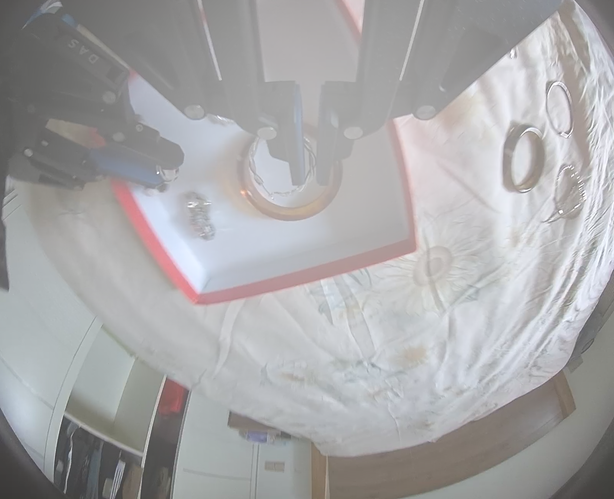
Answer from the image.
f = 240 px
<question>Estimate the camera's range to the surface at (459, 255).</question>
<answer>21.1 centimeters</answer>
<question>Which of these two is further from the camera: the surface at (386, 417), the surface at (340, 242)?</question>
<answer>the surface at (386, 417)</answer>
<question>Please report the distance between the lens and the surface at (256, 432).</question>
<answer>118.9 centimeters</answer>
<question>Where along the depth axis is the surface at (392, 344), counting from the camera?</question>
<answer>30.2 centimeters</answer>
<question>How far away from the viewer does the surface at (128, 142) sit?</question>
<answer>9.0 centimeters</answer>
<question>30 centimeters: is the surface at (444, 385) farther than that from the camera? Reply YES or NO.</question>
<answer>YES</answer>
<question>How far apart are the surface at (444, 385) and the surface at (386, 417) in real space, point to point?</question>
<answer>30.8 centimeters</answer>
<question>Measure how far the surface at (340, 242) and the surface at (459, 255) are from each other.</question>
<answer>13.4 centimeters</answer>
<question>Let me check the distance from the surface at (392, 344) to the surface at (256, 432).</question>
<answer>154.3 centimeters</answer>
